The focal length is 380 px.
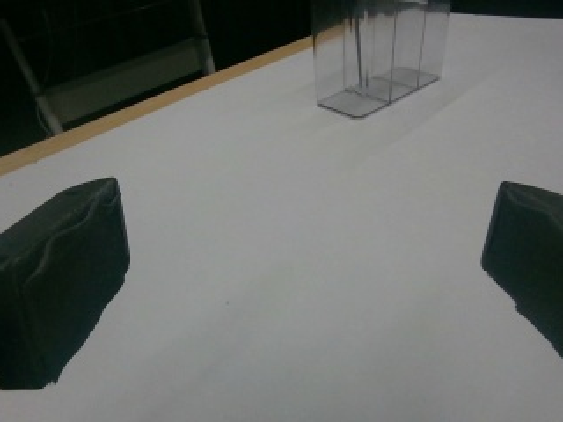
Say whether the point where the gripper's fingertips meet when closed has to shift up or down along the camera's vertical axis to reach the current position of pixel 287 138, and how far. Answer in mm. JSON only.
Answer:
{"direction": "up", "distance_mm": 67}

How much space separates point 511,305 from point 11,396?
0.237 metres

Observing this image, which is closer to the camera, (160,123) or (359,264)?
(359,264)

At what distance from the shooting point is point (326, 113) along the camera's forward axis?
37.1 centimetres

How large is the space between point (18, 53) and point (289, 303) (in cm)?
160.4

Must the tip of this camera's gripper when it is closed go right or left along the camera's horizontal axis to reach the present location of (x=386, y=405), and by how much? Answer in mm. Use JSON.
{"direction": "right", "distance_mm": 33}

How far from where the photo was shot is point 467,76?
0.401 metres

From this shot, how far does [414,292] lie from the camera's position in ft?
0.632

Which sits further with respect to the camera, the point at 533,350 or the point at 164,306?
the point at 164,306

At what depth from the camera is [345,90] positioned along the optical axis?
35.4 centimetres

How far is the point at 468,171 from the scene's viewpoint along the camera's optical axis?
269 millimetres

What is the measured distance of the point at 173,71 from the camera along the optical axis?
1.810 metres

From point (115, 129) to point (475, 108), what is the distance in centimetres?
35.6

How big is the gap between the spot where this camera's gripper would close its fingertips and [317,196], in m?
0.157

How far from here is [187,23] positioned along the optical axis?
177.6 centimetres

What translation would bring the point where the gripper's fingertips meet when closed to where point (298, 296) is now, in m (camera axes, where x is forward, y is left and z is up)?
(0.088, 0.000, -0.043)

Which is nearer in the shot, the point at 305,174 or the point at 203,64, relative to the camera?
the point at 305,174

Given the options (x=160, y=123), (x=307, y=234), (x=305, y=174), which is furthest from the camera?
(x=160, y=123)

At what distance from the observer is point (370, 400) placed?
154mm

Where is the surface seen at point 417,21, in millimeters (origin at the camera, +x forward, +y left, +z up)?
(336, -120, 167)

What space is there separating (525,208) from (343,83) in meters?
0.299

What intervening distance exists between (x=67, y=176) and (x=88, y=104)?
150.0cm

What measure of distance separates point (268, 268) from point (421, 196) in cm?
11.4

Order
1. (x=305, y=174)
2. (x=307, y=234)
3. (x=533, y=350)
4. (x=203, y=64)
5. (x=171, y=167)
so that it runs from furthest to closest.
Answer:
1. (x=203, y=64)
2. (x=171, y=167)
3. (x=305, y=174)
4. (x=307, y=234)
5. (x=533, y=350)

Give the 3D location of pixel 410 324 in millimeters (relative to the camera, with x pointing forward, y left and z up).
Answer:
(179, -61, -53)

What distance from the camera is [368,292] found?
7.73 inches

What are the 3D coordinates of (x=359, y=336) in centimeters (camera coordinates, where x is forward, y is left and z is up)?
(17.7, -3.6, -5.8)
